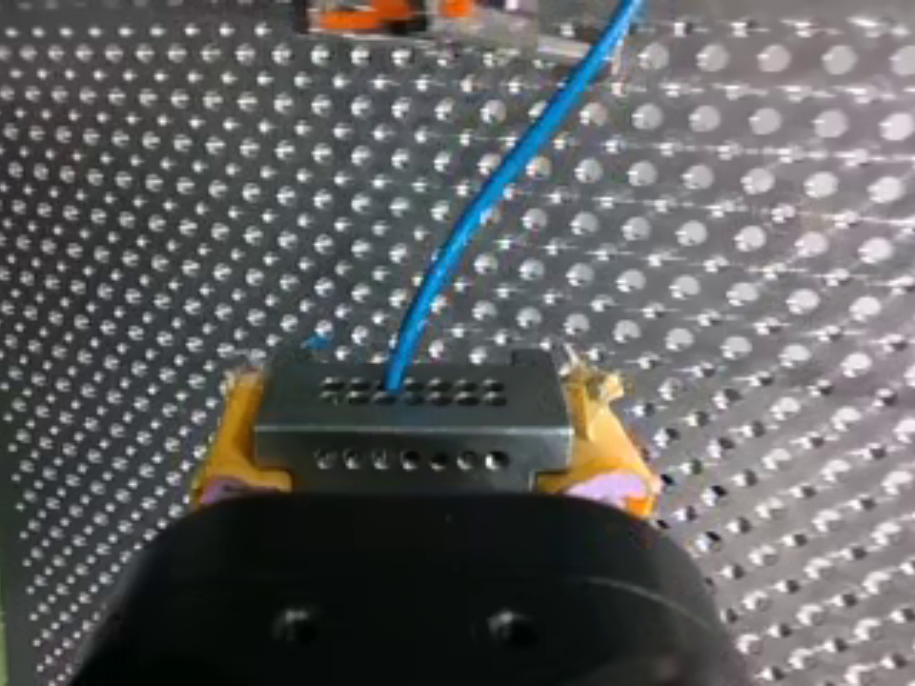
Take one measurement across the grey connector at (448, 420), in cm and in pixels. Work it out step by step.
Real span ≈ 4.2 cm
Opposite edges: (255, 420), (567, 420)
Apparent span = 567 - 255 = 312 px
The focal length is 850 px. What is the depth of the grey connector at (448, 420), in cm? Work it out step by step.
Depth = focal length · real span / apparent span = 850 · 4.2 / 312 = 11.4 cm
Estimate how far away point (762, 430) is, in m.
0.32
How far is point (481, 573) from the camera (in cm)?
7.9
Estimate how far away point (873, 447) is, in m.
0.31
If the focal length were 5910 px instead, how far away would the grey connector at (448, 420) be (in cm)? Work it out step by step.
Depth = focal length · real span / apparent span = 5910 · 4.2 / 312 = 79.6 cm
